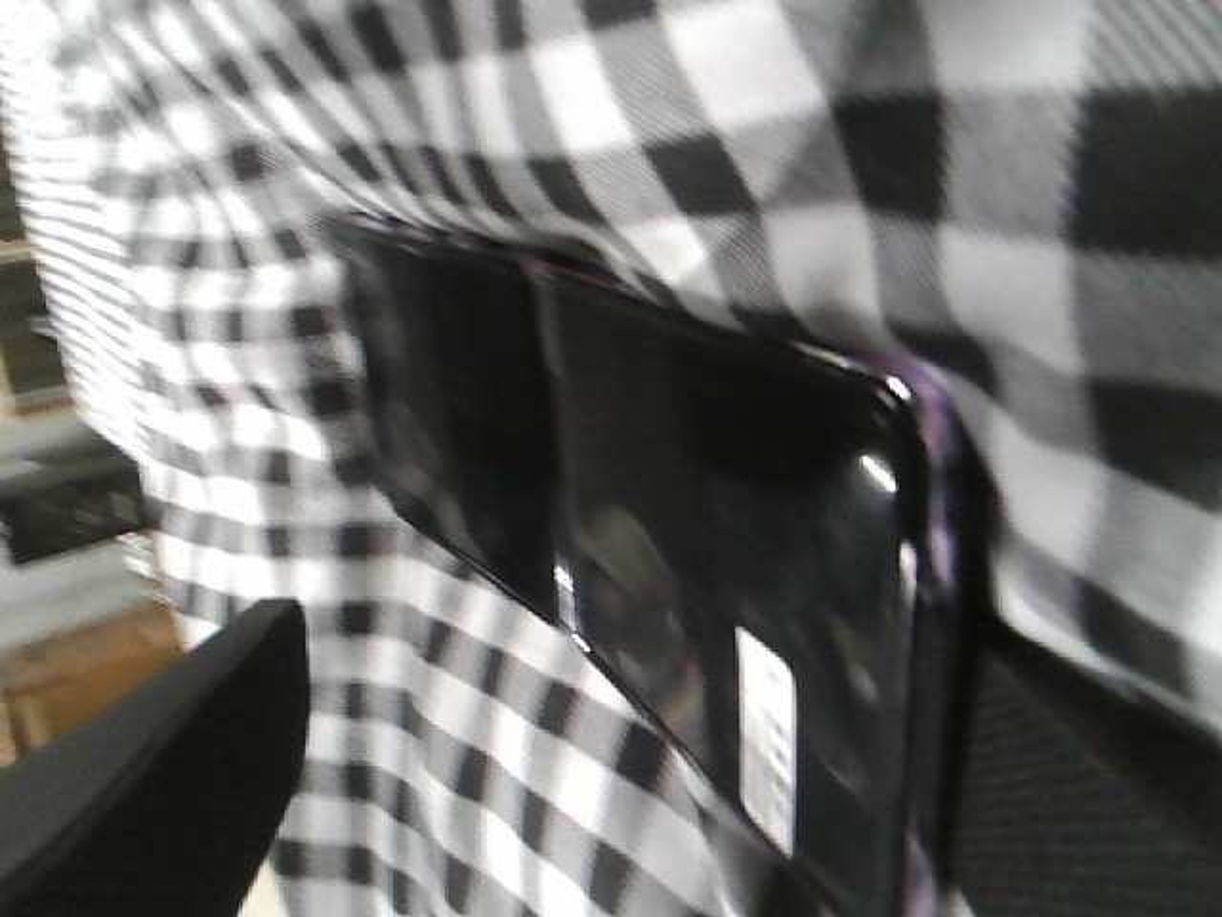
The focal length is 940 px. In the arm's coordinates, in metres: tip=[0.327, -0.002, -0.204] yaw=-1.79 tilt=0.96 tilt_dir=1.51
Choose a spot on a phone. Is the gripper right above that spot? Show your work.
Phone: at (650, 516)
Going straight down, the gripper lands at: (708, 618)
Offset right in the image ~ -0.015 m
Offset up in the image ~ 0.008 m
Image right, in the arm's axes = (cos(yaw), sin(yaw)) = (cos(-1.79), sin(-1.79)) = (-0.217, -0.976)
Image up, in the arm's axes = (-sin(yaw), cos(yaw)) = (0.976, -0.217)
Move = offset right * image right + offset up * image up = -0.015 * (-0.217, -0.976) + 0.008 * (0.976, -0.217) = (0.011, 0.013) m
New position = tip + move = (0.327, -0.002) + (0.011, 0.013) = (0.338, 0.011) m
Distance to move = sqrt(0.011**2 + 0.013**2) = 0.017 m
Lined up (within 0.02 m)? 0.017 < 0.02, so yes
